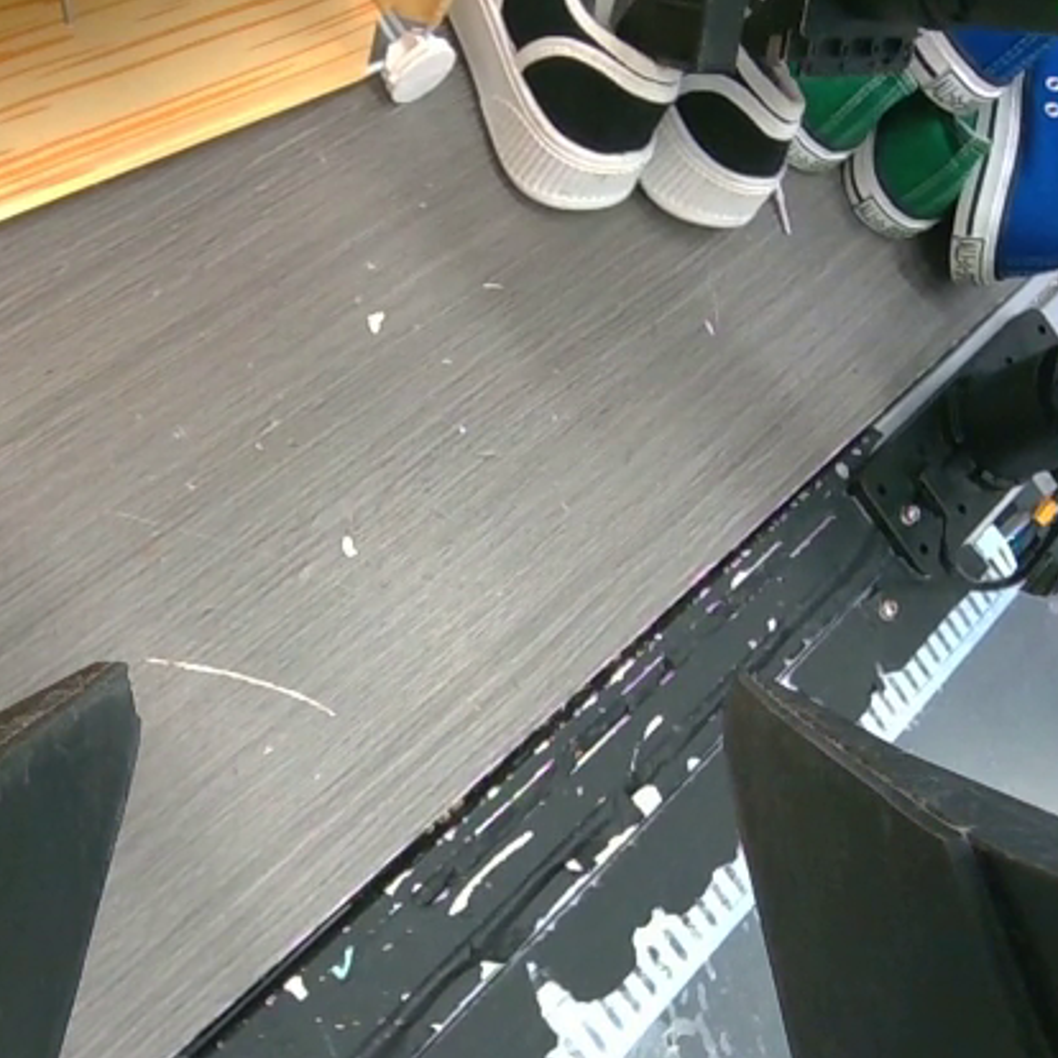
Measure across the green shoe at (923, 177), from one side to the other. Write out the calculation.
True span ~ 6.1 cm
Edge pixels: (864, 142), (959, 198)
Span in the image = sqrt((959 - 864)**2 + (198 - 142)**2) = 110 px
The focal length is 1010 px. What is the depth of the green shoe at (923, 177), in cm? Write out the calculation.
Depth = focal length * true span / span in the image = 1010 * 6.1 / 110 = 56.0 cm
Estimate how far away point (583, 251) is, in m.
0.508
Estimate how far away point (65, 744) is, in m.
0.118
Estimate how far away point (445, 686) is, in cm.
43.9
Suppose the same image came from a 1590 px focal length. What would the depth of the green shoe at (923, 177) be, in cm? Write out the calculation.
Depth = focal length * true span / span in the image = 1590 * 6.1 / 110 = 88.2 cm
